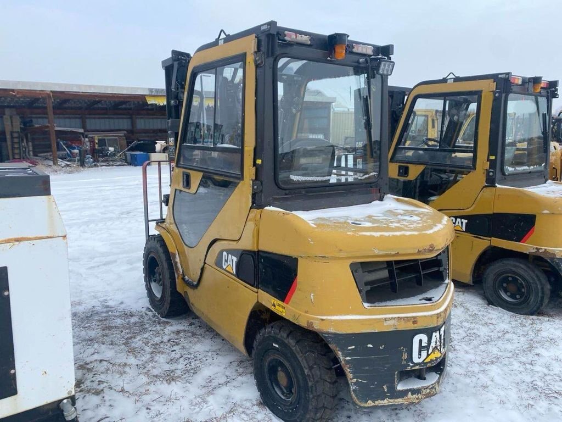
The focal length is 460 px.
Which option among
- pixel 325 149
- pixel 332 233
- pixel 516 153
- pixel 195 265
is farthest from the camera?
pixel 516 153

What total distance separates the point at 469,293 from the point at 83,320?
4.12 metres

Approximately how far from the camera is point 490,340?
406cm

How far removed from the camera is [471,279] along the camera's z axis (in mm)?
5012

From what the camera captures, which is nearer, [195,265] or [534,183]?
[195,265]

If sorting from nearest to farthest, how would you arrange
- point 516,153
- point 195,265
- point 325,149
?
point 325,149 < point 195,265 < point 516,153

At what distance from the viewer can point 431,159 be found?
5363mm

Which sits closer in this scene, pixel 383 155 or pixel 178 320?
pixel 383 155

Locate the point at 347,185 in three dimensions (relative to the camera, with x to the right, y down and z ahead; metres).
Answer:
(0.48, -0.18, 3.26)

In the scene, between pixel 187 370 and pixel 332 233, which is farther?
pixel 187 370

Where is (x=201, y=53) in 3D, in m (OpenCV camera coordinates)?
(-0.63, -1.24, 3.58)

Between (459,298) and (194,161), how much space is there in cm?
327

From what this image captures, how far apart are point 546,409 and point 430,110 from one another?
3.42 m

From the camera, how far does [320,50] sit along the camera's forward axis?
3014 mm

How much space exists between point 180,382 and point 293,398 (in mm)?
978

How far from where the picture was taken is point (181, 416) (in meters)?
2.94

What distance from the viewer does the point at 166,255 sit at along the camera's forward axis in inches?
166

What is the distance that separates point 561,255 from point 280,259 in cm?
307

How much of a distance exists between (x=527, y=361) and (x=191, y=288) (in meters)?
2.83

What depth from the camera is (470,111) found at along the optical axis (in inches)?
195

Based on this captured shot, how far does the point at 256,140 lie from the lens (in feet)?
9.39

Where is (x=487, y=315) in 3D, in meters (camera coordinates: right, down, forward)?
(2.07, 1.05, 4.57)

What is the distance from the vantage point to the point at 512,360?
373 centimetres
